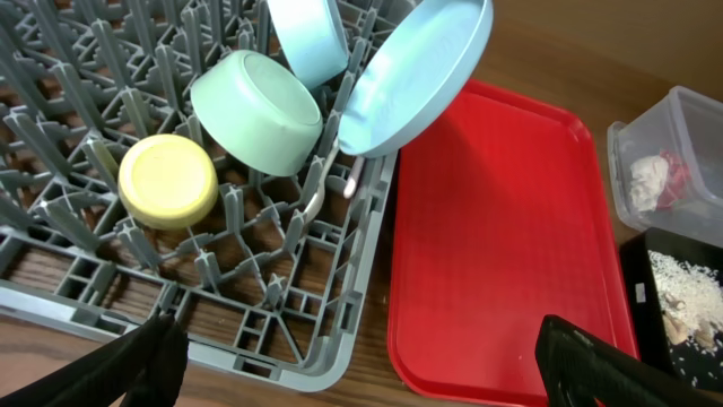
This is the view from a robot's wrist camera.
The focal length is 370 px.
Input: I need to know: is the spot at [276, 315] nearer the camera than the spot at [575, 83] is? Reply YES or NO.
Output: YES.
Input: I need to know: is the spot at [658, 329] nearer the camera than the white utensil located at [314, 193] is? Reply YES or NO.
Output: NO.
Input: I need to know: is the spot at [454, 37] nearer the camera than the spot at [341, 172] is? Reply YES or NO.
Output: YES.
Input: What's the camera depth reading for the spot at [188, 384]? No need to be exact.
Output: 0.29m.
